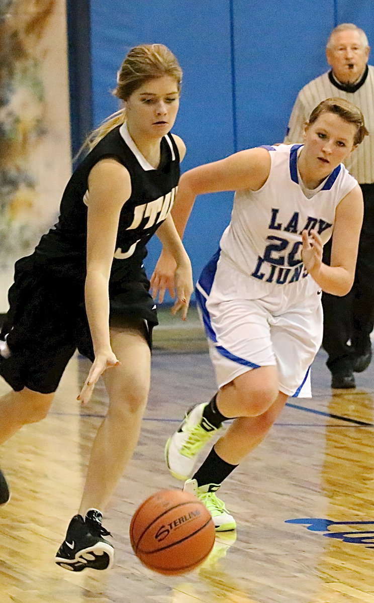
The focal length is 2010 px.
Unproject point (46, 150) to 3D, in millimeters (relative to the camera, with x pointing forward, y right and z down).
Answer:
(15937, -1113, -1197)

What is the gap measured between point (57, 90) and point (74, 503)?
8697 mm

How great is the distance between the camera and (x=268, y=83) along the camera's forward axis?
52.2 feet

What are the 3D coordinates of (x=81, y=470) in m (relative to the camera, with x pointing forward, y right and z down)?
(8.57, -0.45, 0.72)

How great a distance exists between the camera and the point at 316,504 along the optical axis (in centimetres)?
743

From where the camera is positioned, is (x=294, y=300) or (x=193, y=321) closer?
(x=294, y=300)

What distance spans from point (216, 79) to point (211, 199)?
0.95m

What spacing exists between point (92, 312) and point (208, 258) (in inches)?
410

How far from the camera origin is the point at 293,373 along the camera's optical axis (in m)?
7.04

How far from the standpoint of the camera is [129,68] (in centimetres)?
570

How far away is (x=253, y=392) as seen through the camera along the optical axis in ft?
21.7

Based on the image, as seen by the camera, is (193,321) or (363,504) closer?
(363,504)

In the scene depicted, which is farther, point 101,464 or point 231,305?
point 231,305

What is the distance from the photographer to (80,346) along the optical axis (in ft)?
19.6

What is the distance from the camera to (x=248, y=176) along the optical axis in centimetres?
702

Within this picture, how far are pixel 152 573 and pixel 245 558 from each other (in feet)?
1.23

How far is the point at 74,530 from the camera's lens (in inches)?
219

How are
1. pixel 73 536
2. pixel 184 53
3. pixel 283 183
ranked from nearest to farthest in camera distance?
1. pixel 73 536
2. pixel 283 183
3. pixel 184 53

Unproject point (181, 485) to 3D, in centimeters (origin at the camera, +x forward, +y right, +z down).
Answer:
(804, -2, 74)

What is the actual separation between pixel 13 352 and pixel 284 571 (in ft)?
3.49

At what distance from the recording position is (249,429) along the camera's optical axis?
22.5 feet

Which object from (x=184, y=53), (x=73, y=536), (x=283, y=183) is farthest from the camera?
(x=184, y=53)

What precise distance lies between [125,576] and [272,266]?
160 centimetres
